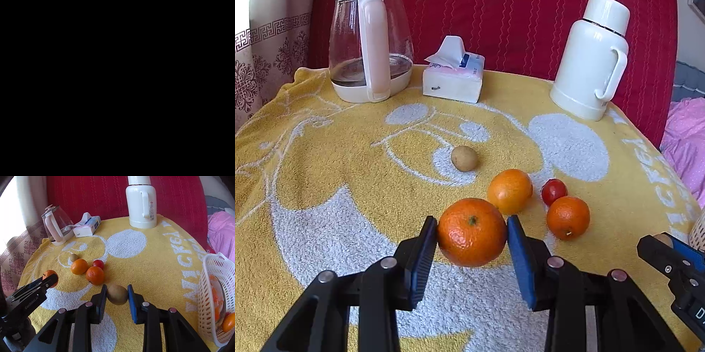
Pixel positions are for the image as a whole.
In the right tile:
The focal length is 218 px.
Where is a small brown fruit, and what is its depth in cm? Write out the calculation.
Pixel: (464, 158)
Edge pixels: (450, 158), (479, 158)
Span in the image = 479 - 450 = 29 px
Actual span ~ 2.9 cm
Distance from the camera = focal length * actual span / span in the image = 218 * 2.9 / 29 = 21.8 cm
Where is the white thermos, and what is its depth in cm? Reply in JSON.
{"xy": [591, 59], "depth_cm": 30.6}
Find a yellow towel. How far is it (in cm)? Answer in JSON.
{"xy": [333, 180], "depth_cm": 18.8}
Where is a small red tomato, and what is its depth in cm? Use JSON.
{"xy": [554, 192], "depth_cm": 19.8}
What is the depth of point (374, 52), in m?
0.22
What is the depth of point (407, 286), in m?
0.07
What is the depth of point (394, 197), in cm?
19.0
